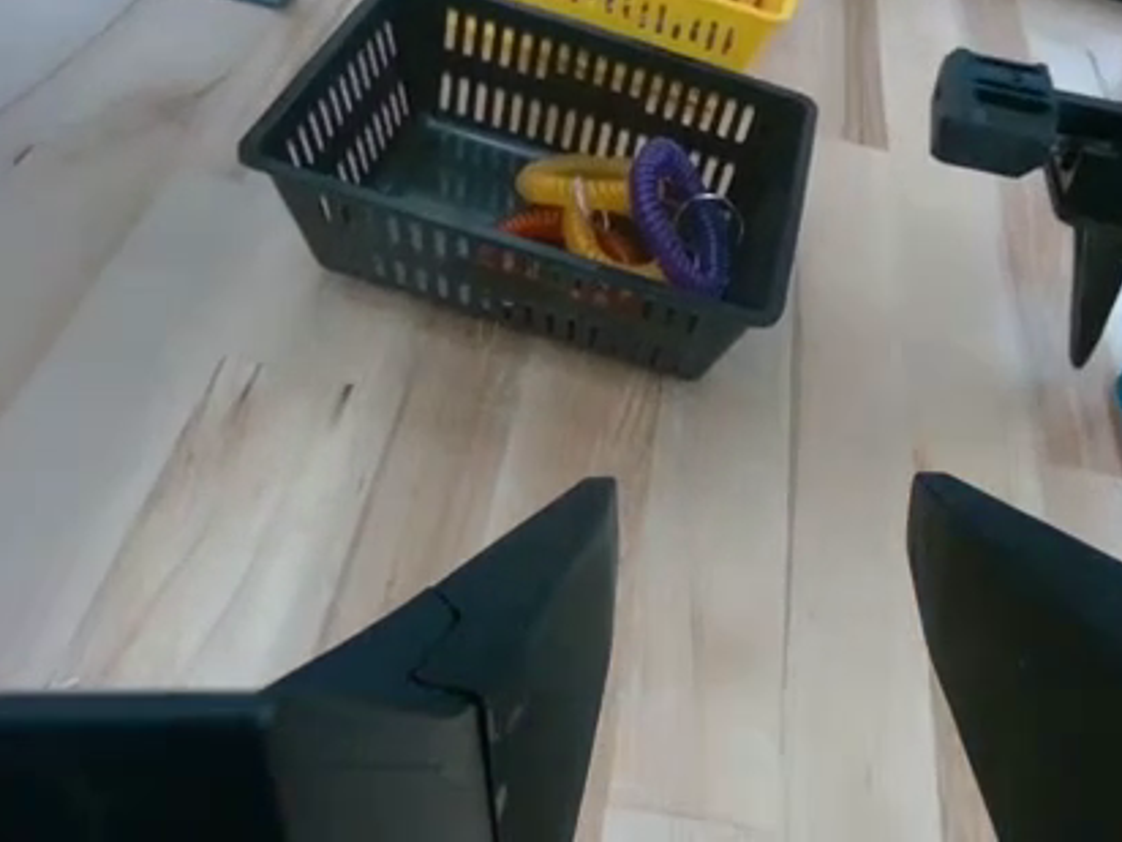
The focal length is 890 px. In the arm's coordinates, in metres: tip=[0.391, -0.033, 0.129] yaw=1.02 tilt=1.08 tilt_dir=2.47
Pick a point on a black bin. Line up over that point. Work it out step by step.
Black bin: pixel (532, 170)
Where the gripper would land: (615, 808)
Error right in the picture ≈ -0.045 m
Error up in the picture ≈ 0.192 m
Picture right, in the arm's axes = (cos(yaw), sin(yaw)) = (cos(1.02), sin(1.02)) = (0.523, 0.852)
Picture up, in the arm's axes = (-sin(yaw), cos(yaw)) = (-0.852, 0.523)
Move = error right × picture right + error up × picture up = -0.045 × (0.523, 0.852) + 0.192 × (-0.852, 0.523) = (-0.187, 0.062) m
Target = tip + move = (0.391, -0.033) + (-0.187, 0.062) = (0.204, 0.029) m
Length of the move = √((-0.187)² + 0.062²) = 0.197 m
Lined up before moving (within 0.02 m)? 0.197 ≥ 0.02, so no
